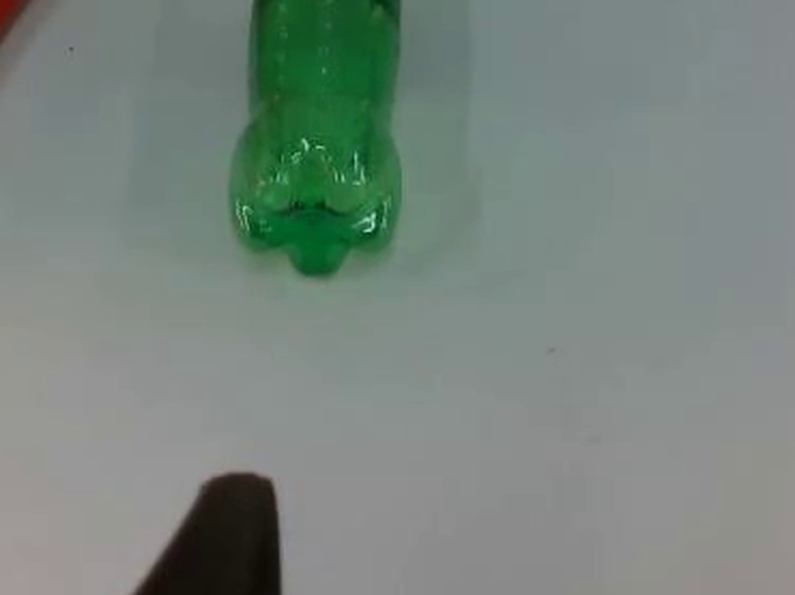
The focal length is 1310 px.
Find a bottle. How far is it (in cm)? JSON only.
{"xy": [319, 168], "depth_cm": 44.9}
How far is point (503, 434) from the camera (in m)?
0.44
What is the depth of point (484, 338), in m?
0.46
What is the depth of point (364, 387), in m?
0.45
